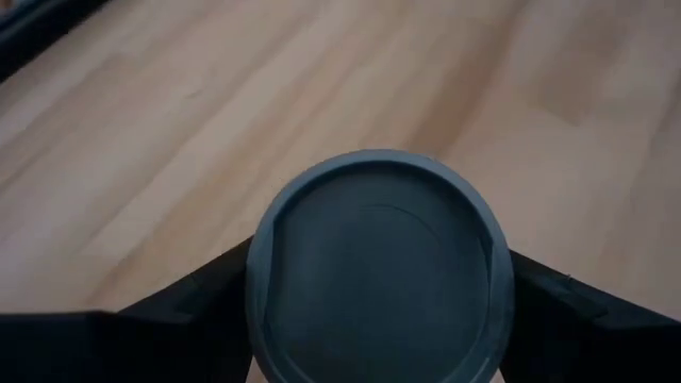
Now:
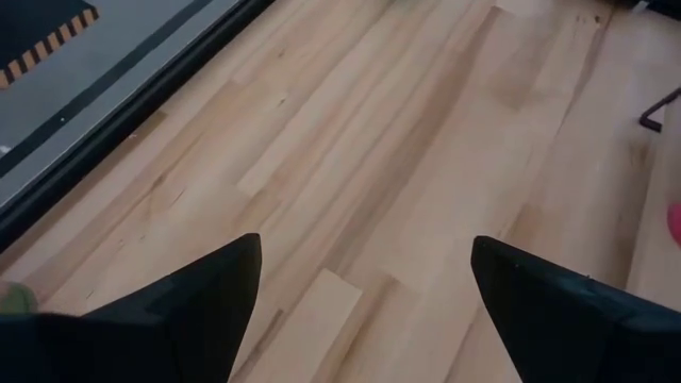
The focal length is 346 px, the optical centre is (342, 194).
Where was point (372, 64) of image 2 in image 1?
[347, 38]
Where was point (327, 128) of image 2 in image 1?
[260, 144]
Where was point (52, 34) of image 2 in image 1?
out of view
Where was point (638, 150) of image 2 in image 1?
out of view
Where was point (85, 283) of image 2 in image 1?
out of view
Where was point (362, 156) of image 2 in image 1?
hidden
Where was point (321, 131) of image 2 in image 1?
[250, 149]
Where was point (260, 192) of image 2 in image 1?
[131, 256]
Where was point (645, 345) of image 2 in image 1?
on the gripper
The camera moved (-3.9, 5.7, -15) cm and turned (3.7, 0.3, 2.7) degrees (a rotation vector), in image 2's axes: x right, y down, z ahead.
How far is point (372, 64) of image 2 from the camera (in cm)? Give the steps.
Match in image 1: (347, 38)
Lens distortion: small
Corrected for the turn = (347, 38) rotated by (-3.7, -0.3, -2.7) degrees = (338, 64)
Shift in x = 338 − 372 = -34 px
Pixels from centre = 338 − 342 = -4 px
Depth = (focal length × move right − pixels from centre × move ahead) ÷ shift = (346 × (-3.9) − (-4) × (-15)) ÷ (-34) = (-1349.4 − 60) ÷ (-34) = -1409.4 ÷ (-34) = 41.5 cm
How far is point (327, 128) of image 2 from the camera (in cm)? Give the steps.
Match in image 1: (260, 144)
Lens distortion: small
Corrected for the turn = (260, 144) rotated by (-3.7, -0.3, -2.7) degrees = (257, 171)
Shift in x = 257 − 327 = -70 px
Pixels from centre = 257 − 342 = -85 px
Depth = (focal length × move right − pixels from centre × move ahead) ÷ shift = (346 × (-3.9) − (-85) × (-15)) ÷ (-70) = (-1349.4 − 1275) ÷ (-70) = -2624.4 ÷ (-70) = 37.5 cm
